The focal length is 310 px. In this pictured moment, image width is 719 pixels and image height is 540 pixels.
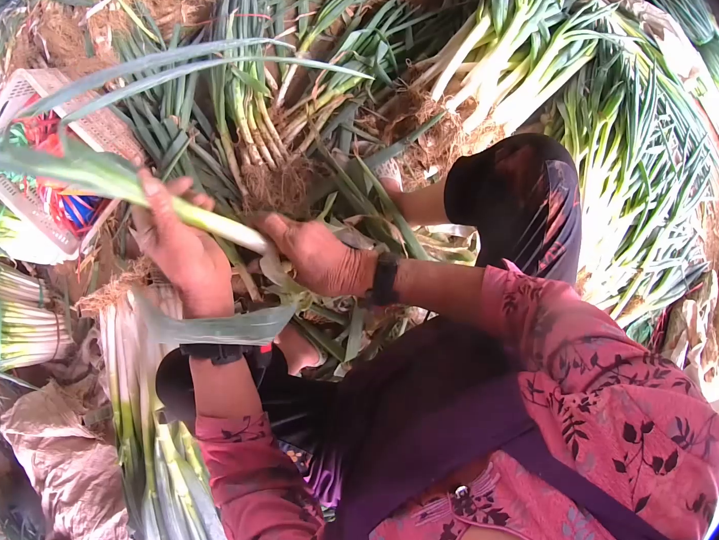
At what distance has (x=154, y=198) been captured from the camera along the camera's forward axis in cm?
23.7

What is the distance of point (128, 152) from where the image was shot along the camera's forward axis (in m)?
0.674

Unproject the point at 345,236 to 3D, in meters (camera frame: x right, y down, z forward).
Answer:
(-0.029, -0.072, 0.676)

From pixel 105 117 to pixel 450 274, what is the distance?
1004 millimetres

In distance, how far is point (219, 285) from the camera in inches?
10.81

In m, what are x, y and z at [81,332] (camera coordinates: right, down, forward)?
(-1.098, 0.259, 0.865)

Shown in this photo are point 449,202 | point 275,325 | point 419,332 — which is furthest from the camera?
point 449,202

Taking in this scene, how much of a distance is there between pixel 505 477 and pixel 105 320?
769mm

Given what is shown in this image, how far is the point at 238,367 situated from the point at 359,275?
0.166 meters

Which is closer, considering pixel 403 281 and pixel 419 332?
pixel 403 281

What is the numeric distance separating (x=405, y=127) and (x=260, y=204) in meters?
0.409

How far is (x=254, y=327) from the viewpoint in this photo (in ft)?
0.853

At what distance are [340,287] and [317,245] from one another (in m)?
0.054

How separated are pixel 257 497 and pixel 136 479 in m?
0.419

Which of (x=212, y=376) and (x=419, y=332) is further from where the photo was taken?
(x=419, y=332)

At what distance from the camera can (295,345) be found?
692 mm

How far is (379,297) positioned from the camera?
1.161 ft

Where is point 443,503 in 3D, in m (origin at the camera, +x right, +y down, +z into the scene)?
(0.083, 0.203, 0.213)

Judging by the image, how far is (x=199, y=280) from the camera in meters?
0.254

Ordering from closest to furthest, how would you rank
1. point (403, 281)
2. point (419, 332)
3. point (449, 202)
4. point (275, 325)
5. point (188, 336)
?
point (188, 336) < point (275, 325) < point (403, 281) < point (419, 332) < point (449, 202)

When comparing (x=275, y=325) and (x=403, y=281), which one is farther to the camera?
(x=403, y=281)

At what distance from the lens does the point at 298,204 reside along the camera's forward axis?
718mm

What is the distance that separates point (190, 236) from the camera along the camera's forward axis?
25.3 cm
